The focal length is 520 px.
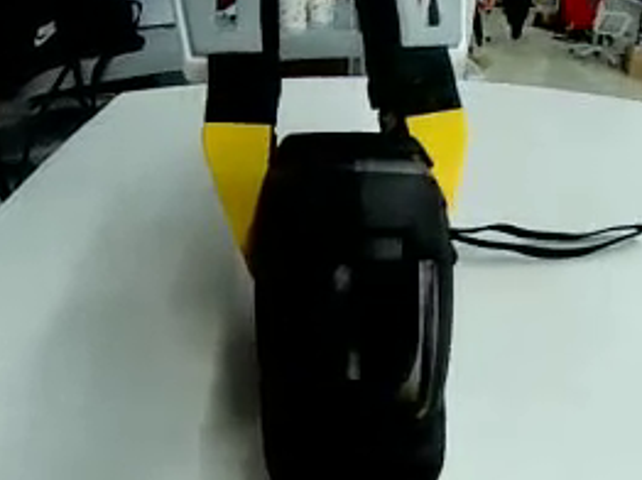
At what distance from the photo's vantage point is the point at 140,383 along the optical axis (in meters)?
0.18

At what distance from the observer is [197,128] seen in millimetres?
395

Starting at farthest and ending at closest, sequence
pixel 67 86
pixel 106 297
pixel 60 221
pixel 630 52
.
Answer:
pixel 630 52 > pixel 67 86 > pixel 60 221 > pixel 106 297

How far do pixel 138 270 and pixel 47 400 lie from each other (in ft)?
0.27

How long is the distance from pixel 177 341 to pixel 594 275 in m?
0.19

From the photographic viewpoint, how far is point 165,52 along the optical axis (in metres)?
0.96

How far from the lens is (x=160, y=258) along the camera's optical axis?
244 millimetres

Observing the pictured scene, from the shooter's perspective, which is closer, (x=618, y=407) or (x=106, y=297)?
(x=618, y=407)

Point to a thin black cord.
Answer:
(555, 241)

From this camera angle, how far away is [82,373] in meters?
0.18

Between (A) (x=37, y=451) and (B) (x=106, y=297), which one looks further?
(B) (x=106, y=297)

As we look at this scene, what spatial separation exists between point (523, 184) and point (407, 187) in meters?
0.22

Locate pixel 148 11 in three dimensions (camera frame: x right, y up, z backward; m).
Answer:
(-0.404, 0.529, -1.066)

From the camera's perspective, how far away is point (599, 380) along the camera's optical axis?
6.68 inches

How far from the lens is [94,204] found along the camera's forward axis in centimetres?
29.5

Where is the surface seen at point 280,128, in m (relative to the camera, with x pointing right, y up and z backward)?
(-0.032, 0.085, -0.389)

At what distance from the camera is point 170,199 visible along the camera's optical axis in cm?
29.5

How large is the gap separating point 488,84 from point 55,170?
417 millimetres
